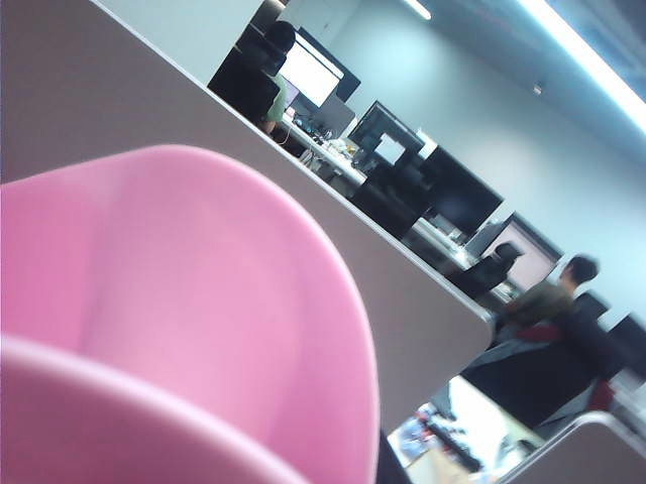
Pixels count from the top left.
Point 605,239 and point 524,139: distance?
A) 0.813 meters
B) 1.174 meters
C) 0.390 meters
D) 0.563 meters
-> B
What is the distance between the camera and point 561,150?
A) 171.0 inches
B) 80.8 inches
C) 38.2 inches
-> A
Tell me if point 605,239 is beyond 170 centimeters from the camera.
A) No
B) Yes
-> B
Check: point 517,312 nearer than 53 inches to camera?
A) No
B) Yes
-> A
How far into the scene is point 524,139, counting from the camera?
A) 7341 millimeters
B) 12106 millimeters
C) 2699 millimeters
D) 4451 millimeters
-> D
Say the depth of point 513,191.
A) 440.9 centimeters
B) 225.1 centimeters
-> A
